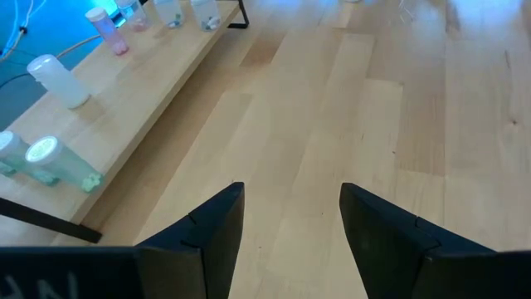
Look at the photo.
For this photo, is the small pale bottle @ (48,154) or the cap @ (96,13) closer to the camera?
small pale bottle
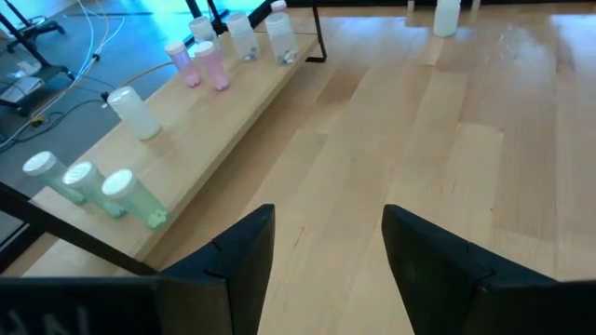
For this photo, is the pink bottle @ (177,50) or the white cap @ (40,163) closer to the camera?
white cap
